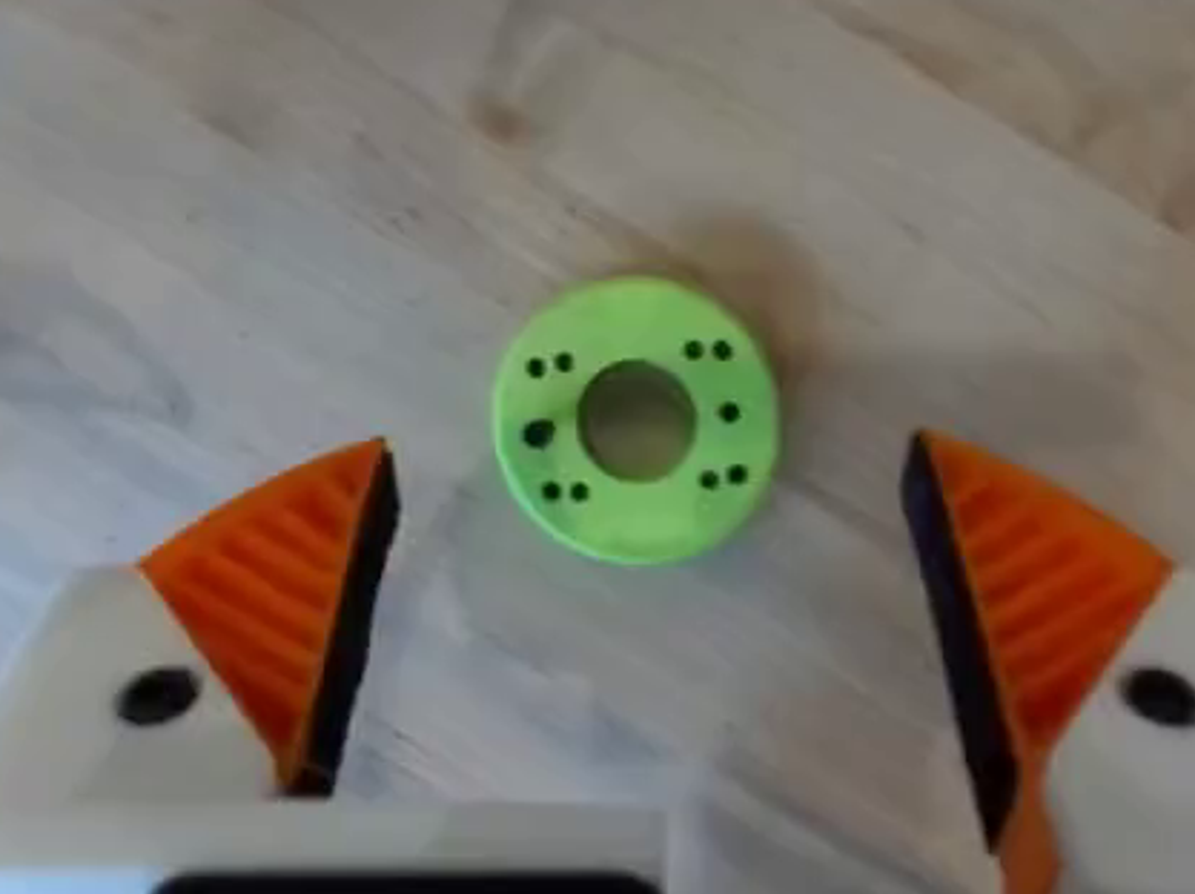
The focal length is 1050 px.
<question>Please report the distance between the lens and the green disc. In cm, please.</question>
<answer>31.9 centimeters.</answer>
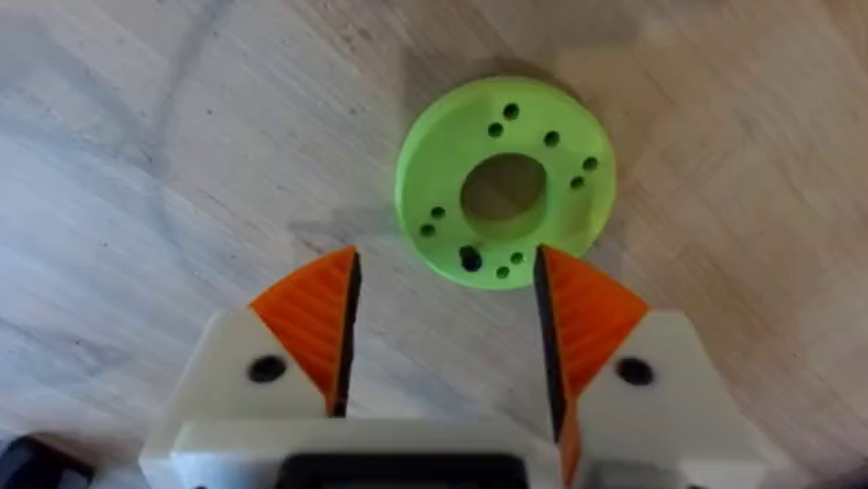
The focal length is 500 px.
<question>Please report the distance between the lens and the green disc. In cm, please.</question>
<answer>18.3 centimeters.</answer>
